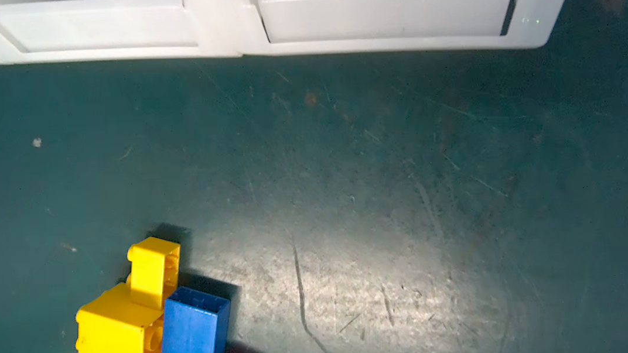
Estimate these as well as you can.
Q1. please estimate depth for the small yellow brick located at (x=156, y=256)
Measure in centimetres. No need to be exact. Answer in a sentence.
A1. Measured from the camera, the small yellow brick located at (x=156, y=256) is 21 cm away.

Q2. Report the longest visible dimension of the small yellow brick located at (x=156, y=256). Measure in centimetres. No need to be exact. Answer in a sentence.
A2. The span of the small yellow brick located at (x=156, y=256) along its longest direction is 4 cm.

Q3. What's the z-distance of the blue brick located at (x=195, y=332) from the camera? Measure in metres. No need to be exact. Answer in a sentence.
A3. Relative to the camera, the blue brick located at (x=195, y=332) sits at a depth of 0.21 m.

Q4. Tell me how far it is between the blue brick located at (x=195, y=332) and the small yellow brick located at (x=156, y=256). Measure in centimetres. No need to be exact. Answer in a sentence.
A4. A string stretched from the blue brick located at (x=195, y=332) to the small yellow brick located at (x=156, y=256) would measure 4 cm.

